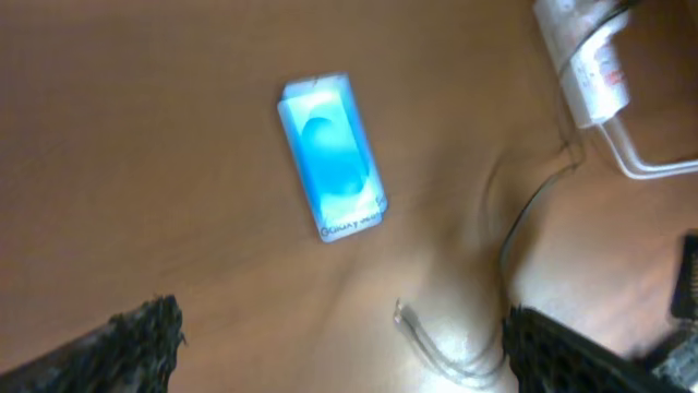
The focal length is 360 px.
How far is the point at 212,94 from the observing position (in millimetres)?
351

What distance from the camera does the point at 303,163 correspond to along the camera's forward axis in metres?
0.367

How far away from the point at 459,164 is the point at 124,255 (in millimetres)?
370

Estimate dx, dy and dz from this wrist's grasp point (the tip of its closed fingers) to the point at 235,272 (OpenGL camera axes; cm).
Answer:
(-10.8, -3.8, -24.1)

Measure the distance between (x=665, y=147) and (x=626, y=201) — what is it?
14.5cm

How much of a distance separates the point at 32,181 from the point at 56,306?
10.5cm

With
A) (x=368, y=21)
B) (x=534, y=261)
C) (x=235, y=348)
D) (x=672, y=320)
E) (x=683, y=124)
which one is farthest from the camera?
(x=683, y=124)

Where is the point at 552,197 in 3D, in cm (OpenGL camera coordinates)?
(27.8, 0.0, -48.3)

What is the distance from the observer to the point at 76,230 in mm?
299

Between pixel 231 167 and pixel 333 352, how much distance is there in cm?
21.0

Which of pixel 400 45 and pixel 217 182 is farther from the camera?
pixel 400 45

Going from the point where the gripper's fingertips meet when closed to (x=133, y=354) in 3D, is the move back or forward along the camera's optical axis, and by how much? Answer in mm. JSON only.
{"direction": "back", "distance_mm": 18}

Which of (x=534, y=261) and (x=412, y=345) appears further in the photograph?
(x=534, y=261)

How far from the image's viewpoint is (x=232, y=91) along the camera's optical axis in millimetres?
359

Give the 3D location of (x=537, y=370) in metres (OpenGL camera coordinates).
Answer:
(0.045, -0.042, -0.085)

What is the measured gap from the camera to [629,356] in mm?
494

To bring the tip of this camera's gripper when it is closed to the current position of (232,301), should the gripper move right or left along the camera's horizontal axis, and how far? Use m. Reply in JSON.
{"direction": "left", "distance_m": 0.109}

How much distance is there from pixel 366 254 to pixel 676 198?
0.556 m

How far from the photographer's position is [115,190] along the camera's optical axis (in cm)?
31.2

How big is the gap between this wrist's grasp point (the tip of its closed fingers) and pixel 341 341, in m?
0.289

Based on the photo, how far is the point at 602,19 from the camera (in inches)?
18.82

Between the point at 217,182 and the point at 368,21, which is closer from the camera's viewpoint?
the point at 217,182

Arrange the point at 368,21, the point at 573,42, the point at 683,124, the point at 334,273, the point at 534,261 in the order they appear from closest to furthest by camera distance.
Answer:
the point at 334,273
the point at 368,21
the point at 534,261
the point at 573,42
the point at 683,124

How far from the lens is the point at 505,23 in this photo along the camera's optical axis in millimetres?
499

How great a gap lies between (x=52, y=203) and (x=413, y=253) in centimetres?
34.5

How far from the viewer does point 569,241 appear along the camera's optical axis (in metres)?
0.483

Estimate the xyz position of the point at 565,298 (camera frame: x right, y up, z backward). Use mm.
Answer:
(288, -135, -468)
